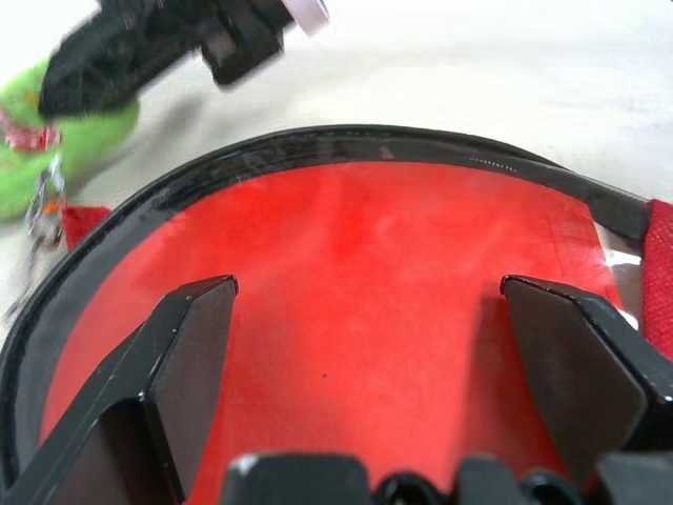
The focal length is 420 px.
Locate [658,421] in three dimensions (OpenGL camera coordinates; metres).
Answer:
(0.046, -0.023, -0.058)

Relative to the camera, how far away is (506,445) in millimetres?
87

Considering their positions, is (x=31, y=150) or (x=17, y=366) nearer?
(x=17, y=366)

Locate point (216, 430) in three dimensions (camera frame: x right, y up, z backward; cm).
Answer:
(-2.6, -3.9, -9.2)

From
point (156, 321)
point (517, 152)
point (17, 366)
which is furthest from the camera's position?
point (517, 152)

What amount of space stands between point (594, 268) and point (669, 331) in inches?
0.86

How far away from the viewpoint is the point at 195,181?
14.5 centimetres

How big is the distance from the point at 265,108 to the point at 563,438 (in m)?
0.173

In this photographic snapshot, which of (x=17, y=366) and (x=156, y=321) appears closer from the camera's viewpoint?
(x=156, y=321)

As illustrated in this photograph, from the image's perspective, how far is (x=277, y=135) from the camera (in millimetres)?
153

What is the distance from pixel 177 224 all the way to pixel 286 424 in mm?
75

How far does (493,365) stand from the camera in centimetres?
9.7

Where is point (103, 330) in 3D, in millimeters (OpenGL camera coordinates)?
(-61, -20, -109)

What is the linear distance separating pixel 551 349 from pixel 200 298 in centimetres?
6.8

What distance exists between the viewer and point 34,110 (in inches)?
5.86

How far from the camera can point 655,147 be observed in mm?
152

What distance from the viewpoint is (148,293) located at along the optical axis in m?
0.118

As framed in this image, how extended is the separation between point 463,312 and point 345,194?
0.178 feet

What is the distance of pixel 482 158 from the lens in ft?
0.447

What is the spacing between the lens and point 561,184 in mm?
127

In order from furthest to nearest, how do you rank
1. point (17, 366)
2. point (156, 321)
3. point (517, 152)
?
point (517, 152)
point (17, 366)
point (156, 321)

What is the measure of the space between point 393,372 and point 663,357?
0.171 ft
